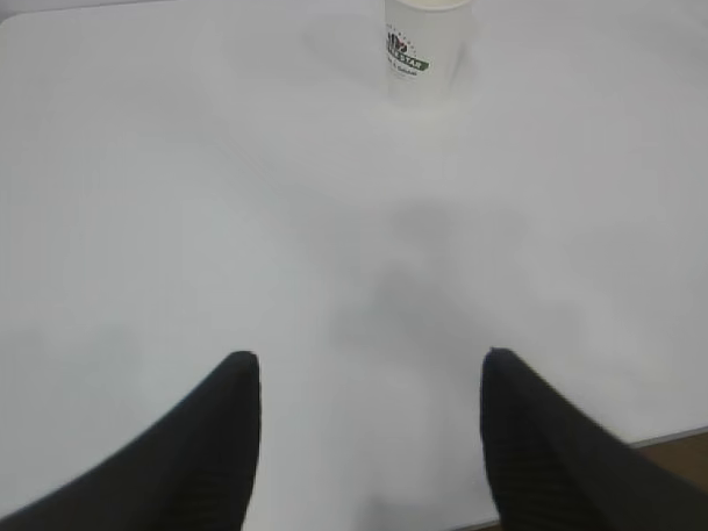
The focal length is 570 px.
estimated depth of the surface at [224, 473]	96 mm
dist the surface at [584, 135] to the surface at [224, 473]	517 mm
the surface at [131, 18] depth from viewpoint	630 mm
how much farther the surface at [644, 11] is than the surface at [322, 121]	111 mm
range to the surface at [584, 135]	530 mm
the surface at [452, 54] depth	497 mm
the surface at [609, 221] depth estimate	470 mm
